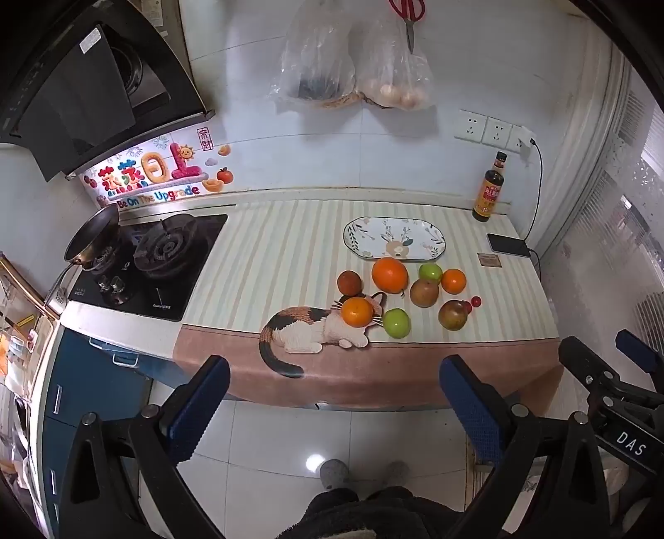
**Depth to the spot at (470, 337), please. Measure in meters. Just the number.**
0.498

**Tell me the distance from the camera to the spot at (206, 319). Measure in meters. Just the number.**
0.551

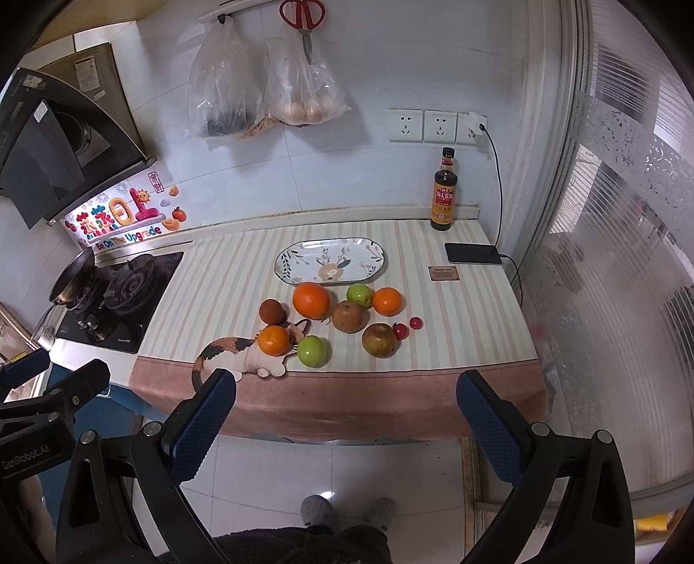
**Depth to the spot at (254, 454), please. Measure in meters. Just the number.**
1.060

**Tell me the distance from the camera to the spot at (130, 396). Measure in meters. Just the number.**
0.560

